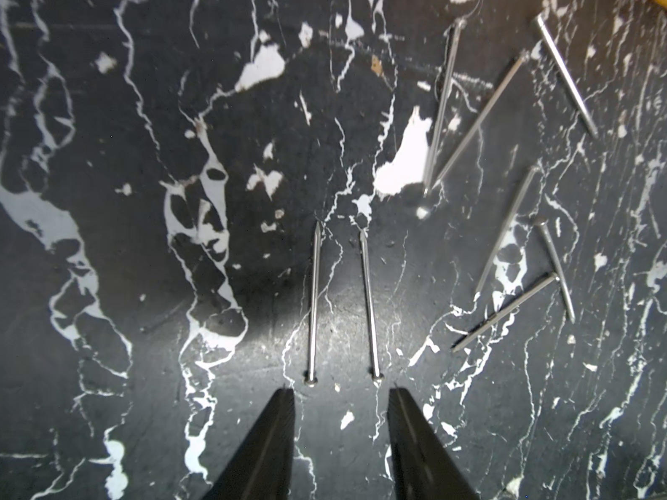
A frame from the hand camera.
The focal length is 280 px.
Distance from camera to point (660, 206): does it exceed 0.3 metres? No
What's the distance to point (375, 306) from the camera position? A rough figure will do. Point (375, 306) sits about 0.14 metres away.
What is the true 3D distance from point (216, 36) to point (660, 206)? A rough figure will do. About 0.27 metres.
